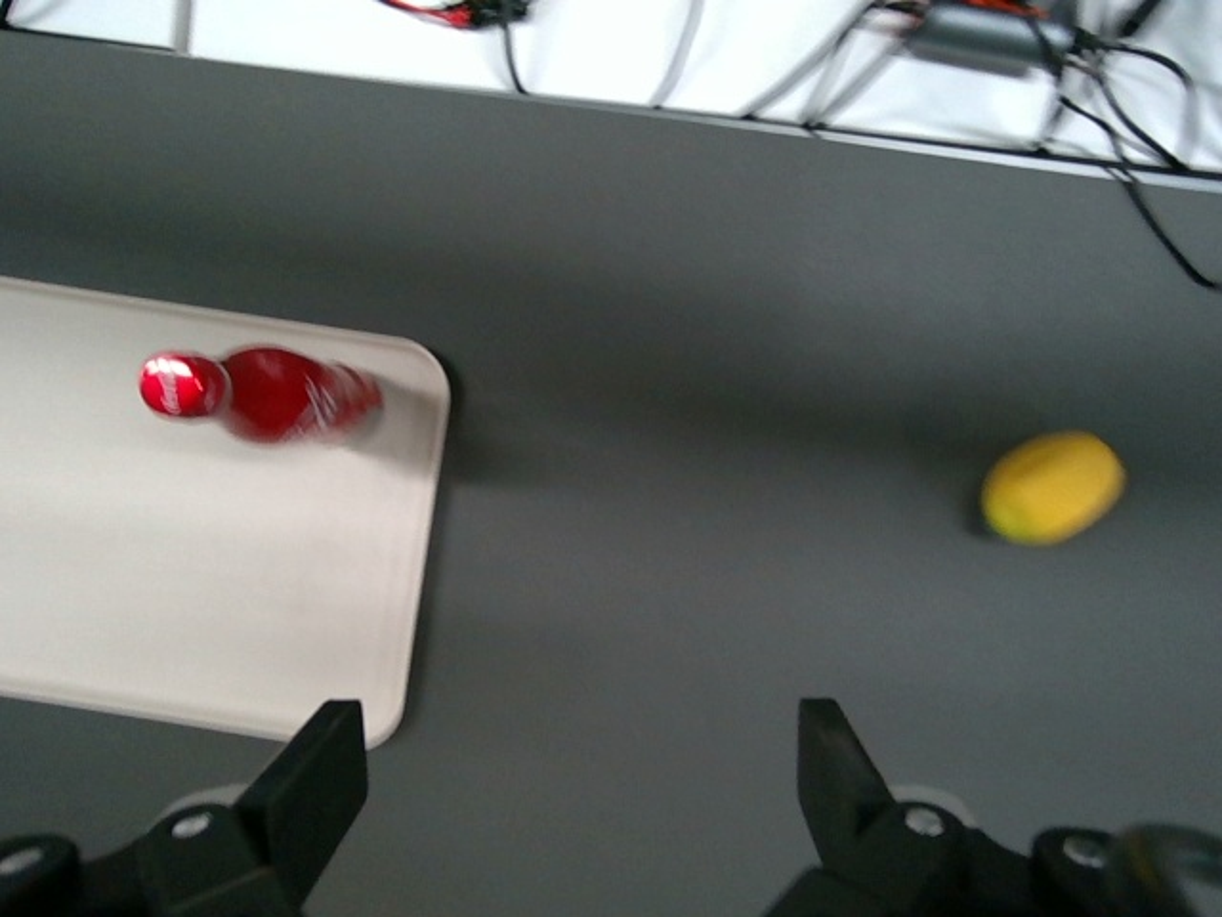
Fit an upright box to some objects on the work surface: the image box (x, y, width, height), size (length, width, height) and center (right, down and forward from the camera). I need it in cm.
- yellow mango: [981, 432, 144, 114], [8.0, 5.5, 4.9], [27.0, 1.9, 45.8] cm

